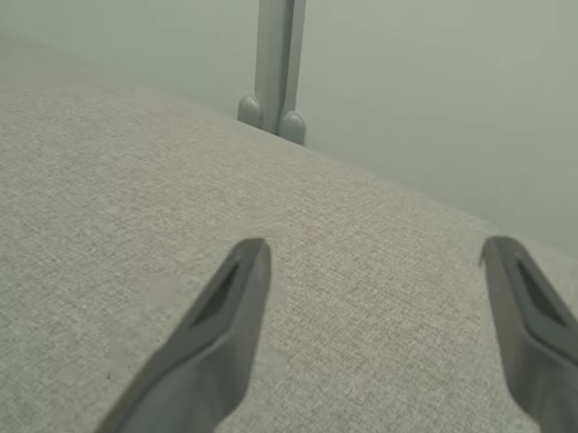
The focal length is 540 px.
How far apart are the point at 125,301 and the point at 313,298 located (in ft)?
0.239

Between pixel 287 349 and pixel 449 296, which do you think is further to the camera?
pixel 449 296

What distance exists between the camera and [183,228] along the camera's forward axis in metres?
0.262

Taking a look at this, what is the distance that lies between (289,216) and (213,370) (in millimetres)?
206

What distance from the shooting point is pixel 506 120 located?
0.557m

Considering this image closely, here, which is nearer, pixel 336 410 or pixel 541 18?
pixel 336 410

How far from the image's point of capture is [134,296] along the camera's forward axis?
21.9cm

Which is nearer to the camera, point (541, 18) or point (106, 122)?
point (106, 122)

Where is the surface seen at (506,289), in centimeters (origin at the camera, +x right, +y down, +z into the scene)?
(3.6, 1.2, 8.8)

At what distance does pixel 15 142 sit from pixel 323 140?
1.492ft

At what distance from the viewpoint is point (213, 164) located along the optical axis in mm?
329

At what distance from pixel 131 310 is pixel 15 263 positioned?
2.16 inches

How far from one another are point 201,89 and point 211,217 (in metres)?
0.570

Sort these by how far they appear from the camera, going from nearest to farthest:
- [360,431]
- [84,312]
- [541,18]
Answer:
1. [360,431]
2. [84,312]
3. [541,18]

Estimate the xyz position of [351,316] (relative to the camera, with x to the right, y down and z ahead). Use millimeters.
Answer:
(26, 41, 220)

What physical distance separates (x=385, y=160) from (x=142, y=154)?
406 mm

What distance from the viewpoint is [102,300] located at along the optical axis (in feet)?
0.706

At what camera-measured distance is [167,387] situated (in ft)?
0.241

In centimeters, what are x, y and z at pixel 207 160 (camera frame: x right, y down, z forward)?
(-4.7, -3.4, 33.4)

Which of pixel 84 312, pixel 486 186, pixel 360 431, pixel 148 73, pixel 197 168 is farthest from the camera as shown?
pixel 148 73

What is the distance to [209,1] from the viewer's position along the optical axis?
73.8 cm

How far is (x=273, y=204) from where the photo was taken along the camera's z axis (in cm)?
29.4

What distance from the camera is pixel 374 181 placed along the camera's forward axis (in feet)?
1.115
